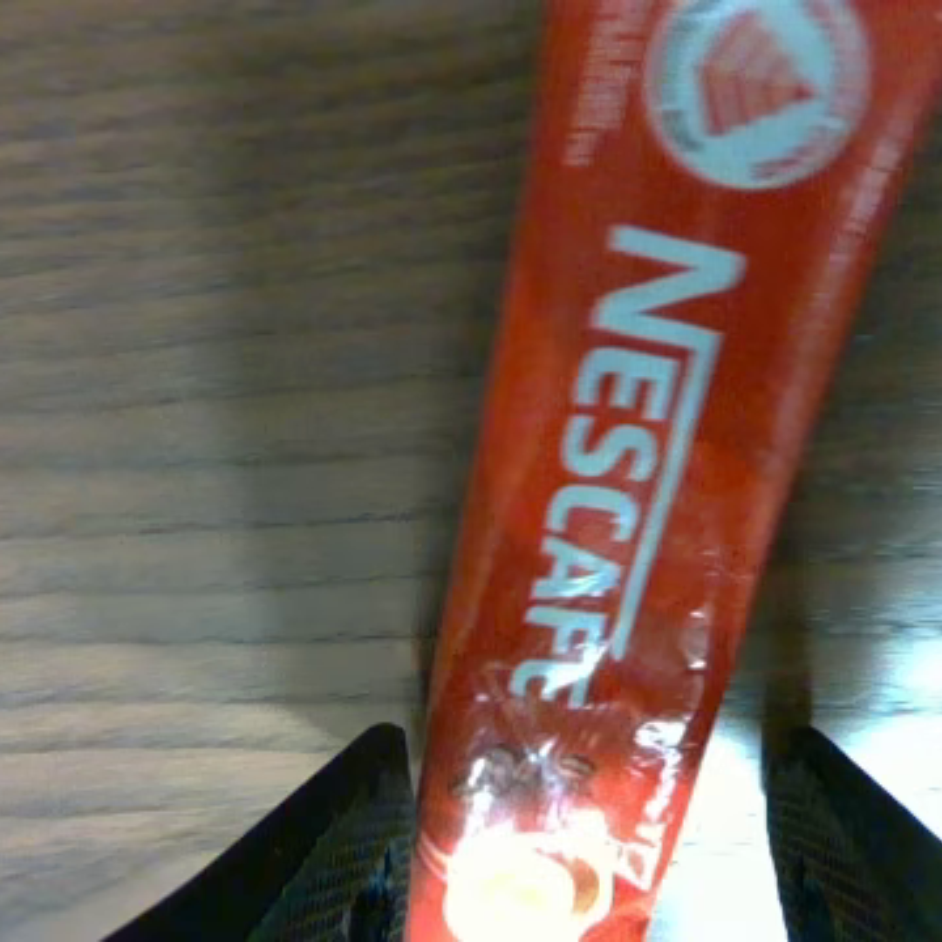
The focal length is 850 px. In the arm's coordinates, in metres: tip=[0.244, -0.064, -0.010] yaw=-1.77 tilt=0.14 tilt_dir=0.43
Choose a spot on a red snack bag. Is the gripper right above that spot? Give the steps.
Red snack bag: pixel (731, 108)
Going straight down, the gripper lands at: (576, 772)
Error right in the image ≈ 0.012 m
Error up in the image ≈ 0.069 m
Image right, in the arm's axes = (cos(yaw), sin(yaw)) = (cos(-1.77), sin(-1.77)) = (-0.198, -0.980)
Image up, in the arm's axes = (-sin(yaw), cos(yaw)) = (0.980, -0.198)
Move = error right × image right + error up × image up = 0.012 × (-0.198, -0.980) + 0.069 × (0.980, -0.198) = (0.065, -0.025) m
Target = tip + move = (0.244, -0.064) + (0.065, -0.025) = (0.309, -0.089) m
Length of the move = √(0.065² + (-0.025)²) = 0.070 m
Lined up (within 0.02 m)? 0.070 ≥ 0.02, so no
